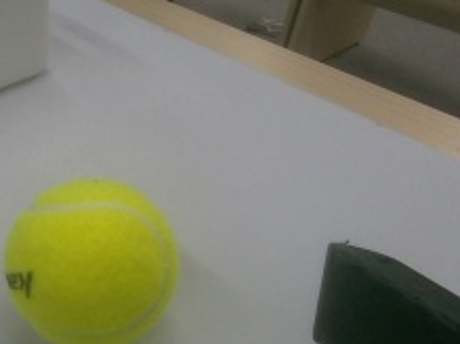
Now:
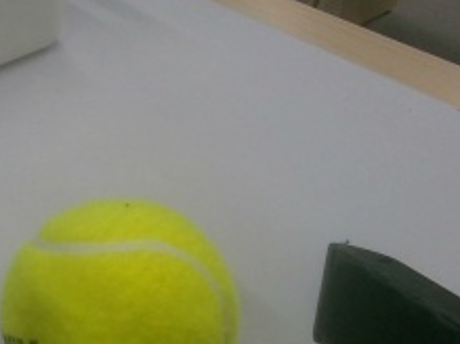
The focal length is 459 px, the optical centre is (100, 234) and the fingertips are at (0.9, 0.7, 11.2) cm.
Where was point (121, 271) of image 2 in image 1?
[89, 220]
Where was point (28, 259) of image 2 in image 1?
[25, 218]
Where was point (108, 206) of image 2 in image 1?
[82, 183]
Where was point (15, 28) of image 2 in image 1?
[11, 58]
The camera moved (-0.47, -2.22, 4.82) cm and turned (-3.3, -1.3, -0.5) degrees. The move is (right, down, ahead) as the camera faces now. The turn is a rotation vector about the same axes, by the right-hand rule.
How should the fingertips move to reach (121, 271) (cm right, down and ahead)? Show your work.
In image 1: (89, 220)
Lens distortion: small
Corrected for the turn = (89, 220) rotated by (3.3, 1.3, 0.5) degrees = (100, 193)
Parallax in y = 193 - 271 = -78 px
Pixels from centre = 193 - 234 = -41 px
Depth = (focal length * move down - pixels from centre * move ahead) / parallax = (459 * (-2.22) - (-41) * 4.82) / (-78) = (-1018.98 - (-197.62)) / (-78) = -821.36 / (-78) = 10.5 cm
Right of the camera = (x - centre x) * depth / focal length = (121 - 100) * 10.5 / 459 = 0.5 cm
Down from the camera = (y - centre y) * depth / focal length = (271 - 234) * 10.5 / 459 = 0.8 cm
From the fingertips = (right, down, depth) - fingertips = (0.5, 0.8, 10.5) - (0.9, 0.7, 11.2) = (-0.4, 0.1, -0.7) cm
Between the fingers? yes
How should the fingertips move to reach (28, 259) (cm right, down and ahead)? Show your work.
In image 1: (25, 218)
Lens distortion: small
Corrected for the turn = (25, 218) rotated by (3.3, 1.3, 0.5) degrees = (36, 191)
Parallax in y = 191 - 259 = -68 px
Pixels from centre = 191 - 234 = -43 px
Depth = (focal length * move down - pixels from centre * move ahead) / parallax = (459 * (-2.22) - (-43) * 4.82) / (-68) = (-1018.98 - (-207.26)) / (-68) = -811.72 / (-68) = 11.9 cm
Right of the camera = (x - centre x) * depth / focal length = (28 - 100) * 11.9 / 459 = -1.9 cm
Down from the camera = (y - centre y) * depth / focal length = (259 - 234) * 11.9 / 459 = 0.6 cm
From the fingertips = (right, down, depth) - fingertips = (-1.9, 0.6, 11.9) - (0.9, 0.7, 11.2) = (-2.8, -0.1, 0.7) cm
Between the fingers? maybe
